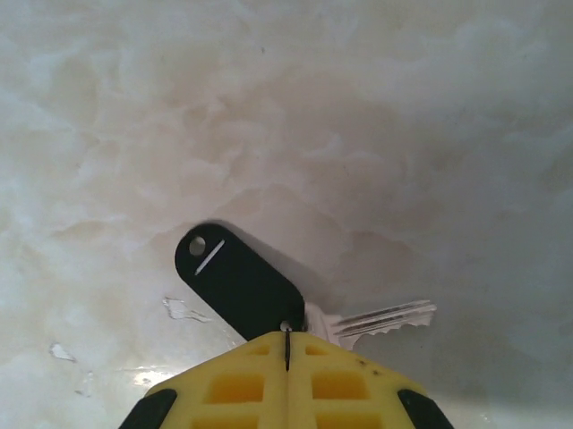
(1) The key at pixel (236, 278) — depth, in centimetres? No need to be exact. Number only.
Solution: 12
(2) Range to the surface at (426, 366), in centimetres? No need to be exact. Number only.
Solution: 11
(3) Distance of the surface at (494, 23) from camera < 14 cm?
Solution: yes
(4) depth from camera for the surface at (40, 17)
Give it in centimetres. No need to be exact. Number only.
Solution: 13
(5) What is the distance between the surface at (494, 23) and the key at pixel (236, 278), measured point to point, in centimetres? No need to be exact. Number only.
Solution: 11
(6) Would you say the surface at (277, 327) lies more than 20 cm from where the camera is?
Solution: no
